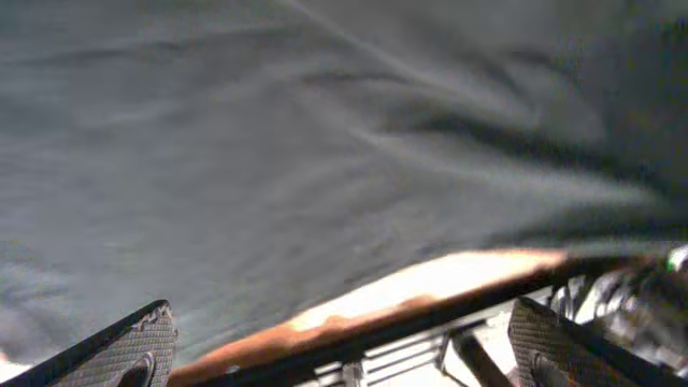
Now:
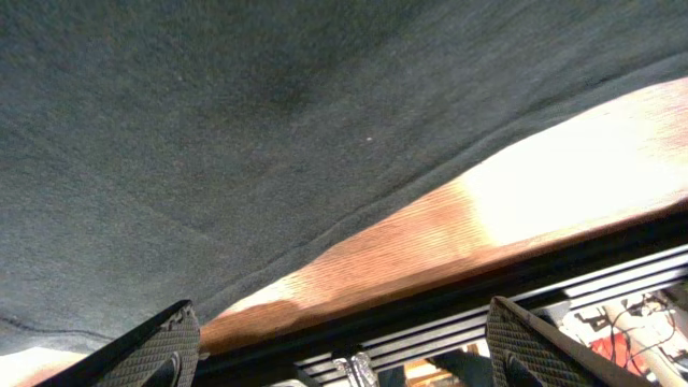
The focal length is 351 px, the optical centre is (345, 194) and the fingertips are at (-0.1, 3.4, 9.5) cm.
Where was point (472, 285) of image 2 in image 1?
[434, 315]
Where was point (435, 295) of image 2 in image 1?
[412, 321]
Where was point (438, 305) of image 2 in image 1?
[414, 328]
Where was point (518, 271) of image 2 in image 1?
[459, 307]
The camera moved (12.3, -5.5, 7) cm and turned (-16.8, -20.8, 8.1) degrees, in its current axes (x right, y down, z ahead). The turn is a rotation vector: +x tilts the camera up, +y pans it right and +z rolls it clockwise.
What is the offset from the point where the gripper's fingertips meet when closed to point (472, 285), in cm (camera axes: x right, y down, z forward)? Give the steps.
Same point in image 1: (434, 315)
Lens distortion: small
With the camera's turn undone = (434, 315) rotated by (16.8, 20.8, -8.1) degrees = (593, 193)
Parallax in x = 593 - 472 = 121 px
Pixels from centre = 593 - 345 = 248 px
Depth = (focal length * move right - pixels from centre * move ahead) / parallax = (351 * 12.3 - 248 * 7) / 121 = (4317.3 - 1736) / 121 = 2581.3 / 121 = 21.3 cm
Right of the camera = (x - centre x) * depth / focal length = (472 - 345) * 21.3 / 351 = 7.7 cm
Down from the camera = (y - centre y) * depth / focal length = (285 - 194) * 21.3 / 351 = 5.5 cm
Offset = (right, down, depth) - fingertips = (7.7, 5.5, 21.3) - (-0.1, 3.4, 9.5) = (7.8, 2.1, 11.8) cm
Between the fingers? no
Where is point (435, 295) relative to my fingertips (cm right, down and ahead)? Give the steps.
Same point in image 1: (412, 321)
Lens distortion: small
With the camera's turn undone = (412, 321) rotated by (16.8, 20.8, -8.1) degrees = (565, 202)
Parallax in x = 565 - 435 = 130 px
Pixels from centre = 565 - 345 = 220 px
Depth = (focal length * move right - pixels from centre * move ahead) / parallax = (351 * 12.3 - 220 * 7) / 130 = (4317.3 - 1540) / 130 = 2777.3 / 130 = 21.4 cm
Right of the camera = (x - centre x) * depth / focal length = (435 - 345) * 21.4 / 351 = 5.5 cm
Down from the camera = (y - centre y) * depth / focal length = (295 - 194) * 21.4 / 351 = 6.2 cm
Offset = (right, down, depth) - fingertips = (5.5, 6.2, 21.4) - (-0.1, 3.4, 9.5) = (5.6, 2.8, 11.9) cm
Between the fingers? no
